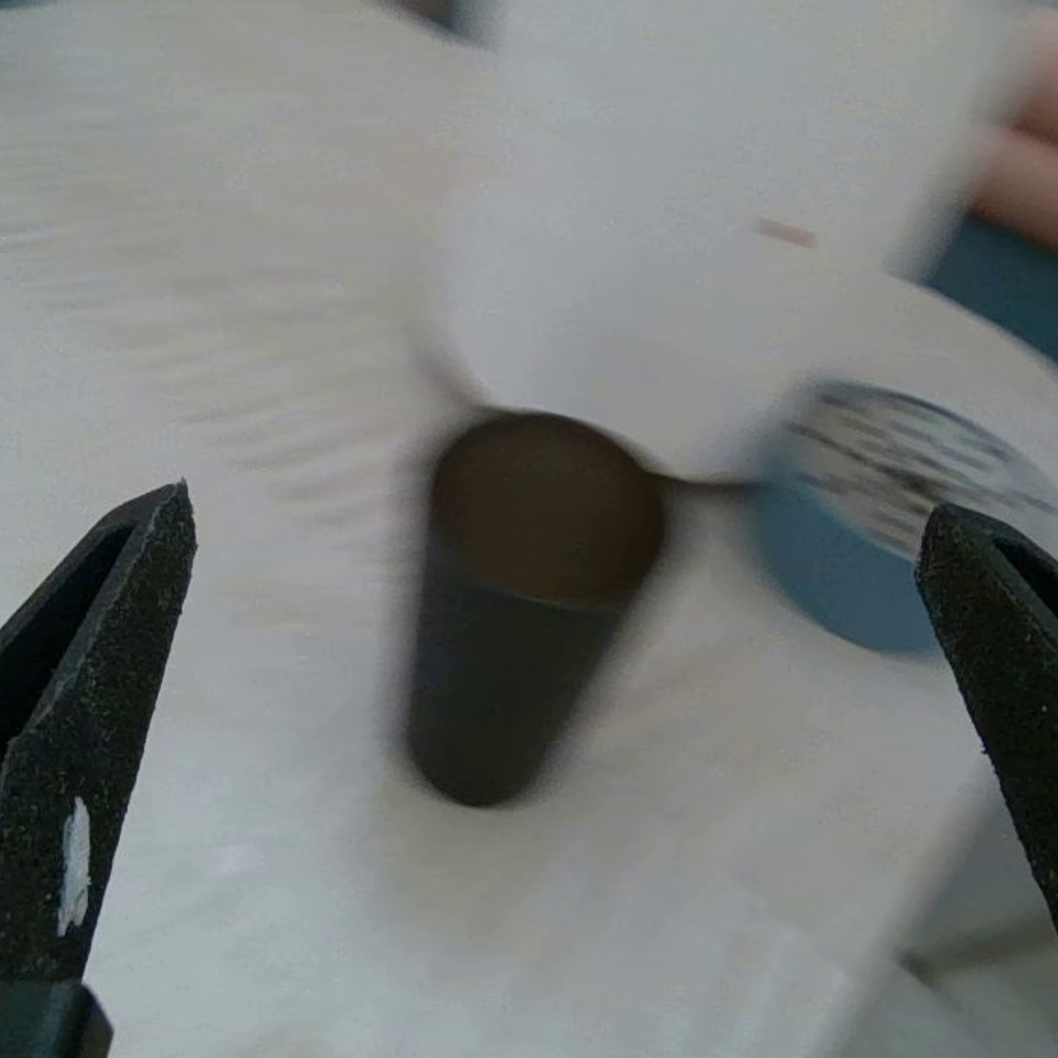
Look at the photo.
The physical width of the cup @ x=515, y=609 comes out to 5.9cm.
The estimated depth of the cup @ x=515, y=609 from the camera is 25.6cm.
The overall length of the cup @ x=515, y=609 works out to 12.5cm.
